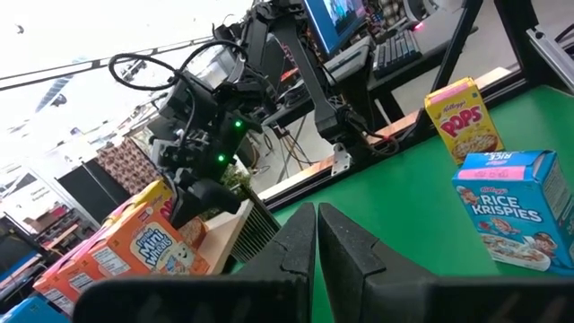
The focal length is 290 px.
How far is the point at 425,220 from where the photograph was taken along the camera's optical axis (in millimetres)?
434

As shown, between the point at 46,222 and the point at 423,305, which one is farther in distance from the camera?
the point at 46,222

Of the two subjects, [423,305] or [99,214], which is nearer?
[423,305]

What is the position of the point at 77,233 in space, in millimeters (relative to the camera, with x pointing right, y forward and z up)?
(-3499, 4743, -1144)

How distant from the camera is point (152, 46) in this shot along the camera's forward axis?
170.76 inches

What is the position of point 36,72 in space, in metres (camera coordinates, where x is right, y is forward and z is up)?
(-2.776, 3.150, 1.010)

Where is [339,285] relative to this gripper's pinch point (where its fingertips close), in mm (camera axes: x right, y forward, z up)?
(3, -34, -12)

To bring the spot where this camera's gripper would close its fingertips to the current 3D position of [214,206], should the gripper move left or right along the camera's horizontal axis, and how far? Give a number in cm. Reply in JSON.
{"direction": "left", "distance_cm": 10.9}

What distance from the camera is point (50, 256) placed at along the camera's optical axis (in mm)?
2726

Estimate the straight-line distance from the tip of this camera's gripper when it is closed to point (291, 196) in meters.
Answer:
0.654

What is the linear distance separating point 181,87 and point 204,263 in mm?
245

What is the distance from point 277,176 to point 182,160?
2.944m

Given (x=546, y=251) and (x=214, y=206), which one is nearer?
(x=546, y=251)

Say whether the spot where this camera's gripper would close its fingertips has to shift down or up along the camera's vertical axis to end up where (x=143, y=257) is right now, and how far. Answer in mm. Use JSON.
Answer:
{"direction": "down", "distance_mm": 89}

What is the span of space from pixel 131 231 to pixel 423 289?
1.196ft

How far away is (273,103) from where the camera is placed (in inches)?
49.68

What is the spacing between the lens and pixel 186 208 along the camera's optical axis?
431 millimetres

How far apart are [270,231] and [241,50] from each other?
0.368 m

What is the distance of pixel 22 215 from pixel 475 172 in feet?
19.826

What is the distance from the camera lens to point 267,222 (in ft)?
2.013

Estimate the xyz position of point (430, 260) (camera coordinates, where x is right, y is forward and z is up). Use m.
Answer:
(0.181, 0.372, -0.124)

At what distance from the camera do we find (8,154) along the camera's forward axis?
4.152 m

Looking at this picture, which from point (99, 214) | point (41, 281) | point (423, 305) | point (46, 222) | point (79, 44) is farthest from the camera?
point (99, 214)

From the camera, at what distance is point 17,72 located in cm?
302.4

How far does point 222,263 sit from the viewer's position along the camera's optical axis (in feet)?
1.333

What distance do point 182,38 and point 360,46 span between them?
4300 millimetres

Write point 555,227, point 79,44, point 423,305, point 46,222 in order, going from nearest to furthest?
point 423,305
point 555,227
point 79,44
point 46,222
